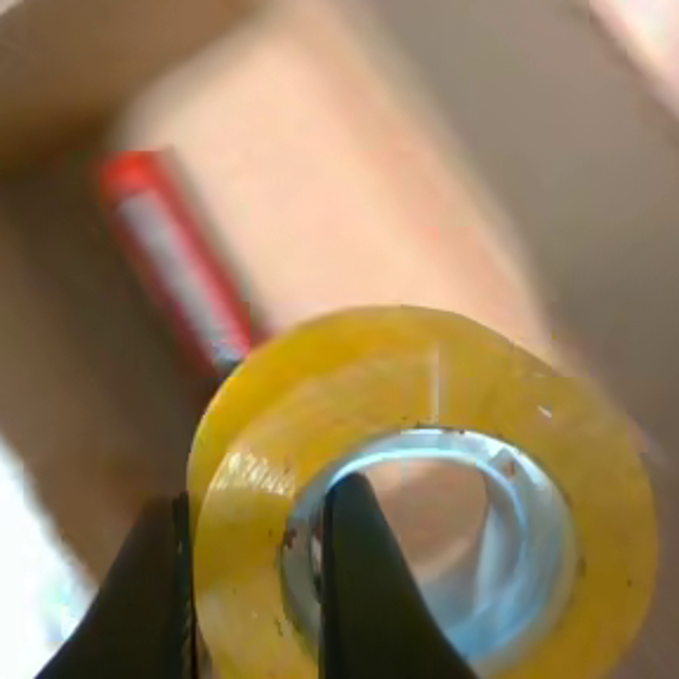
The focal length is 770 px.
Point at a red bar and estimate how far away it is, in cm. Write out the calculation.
Pixel: (168, 274)
Edges: (143, 278), (211, 240)
Span in pixels = √((211 − 143)² + (278 − 240)²) = 78 px
Real span ≈ 3.0 cm
Distance = focal length × real span / span in pixels = 770 × 3.0 / 78 = 29.6 cm
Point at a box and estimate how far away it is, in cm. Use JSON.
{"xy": [17, 86], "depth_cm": 24.7}
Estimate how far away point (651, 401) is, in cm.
26.9
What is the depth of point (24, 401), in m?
0.241
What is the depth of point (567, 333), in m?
0.275
